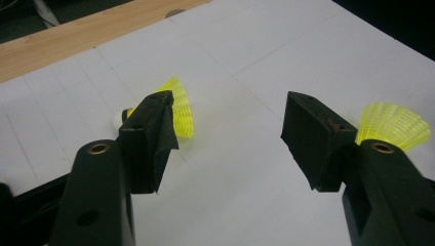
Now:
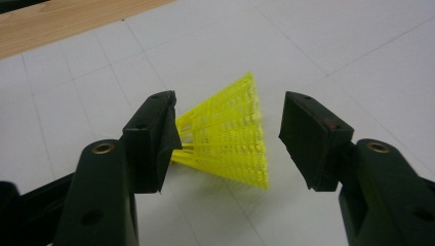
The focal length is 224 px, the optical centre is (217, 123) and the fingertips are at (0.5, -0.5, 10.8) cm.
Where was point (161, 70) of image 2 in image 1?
[125, 80]
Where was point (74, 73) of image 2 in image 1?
[64, 86]
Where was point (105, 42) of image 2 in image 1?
[83, 63]
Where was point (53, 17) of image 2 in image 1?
[38, 47]
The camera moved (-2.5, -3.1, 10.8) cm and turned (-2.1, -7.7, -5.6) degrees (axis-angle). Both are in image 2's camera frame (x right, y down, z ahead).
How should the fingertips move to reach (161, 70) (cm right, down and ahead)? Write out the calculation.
In image 1: (125, 80)
Lens distortion: small
Corrected for the turn = (125, 80) rotated by (2.1, 7.7, 5.6) degrees = (163, 66)
Shift in y = 66 - 70 = -4 px, too small to triangulate
Estimated depth ≈ 18.5 cm
Right of the camera = (x - centre x) · depth / focal length = (161 - 217) · 18.5 / 224 = -4.6 cm
Down from the camera = (y - centre y) · depth / focal length = (70 - 123) · 18.5 / 224 = -4.4 cm
From the fingertips = (right, down, depth) - fingertips = (-4.6, -4.4, 18.5) - (0.5, -0.5, 10.8) = (-5.1, -3.9, 7.7) cm
Would closing now pinch that exact spot? no
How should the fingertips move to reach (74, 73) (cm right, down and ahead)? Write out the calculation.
In image 1: (64, 86)
Lens distortion: small
Corrected for the turn = (64, 86) rotated by (2.1, 7.7, 5.6) degrees = (108, 68)
Shift in x = 108 - 74 = 34 px
Pixels from centre = 108 - 217 = -109 px
Depth = (focal length · move right - pixels from centre · move ahead) / shift = (224 · (-2.5) - (-109) · 10.8) / 34 = (-560 - (-1177.2)) / 34 = 617.2 / 34 = 18.2 cm
Right of the camera ≈ -11.8 cm
Down from the camera ≈ -4.1 cm
From the fingertips = (right, down, depth) - fingertips = (-11.8, -4.1, 18.2) - (0.5, -0.5, 10.8) = (-12.3, -3.6, 7.4) cm
Would closing now pinch that exact spot? no
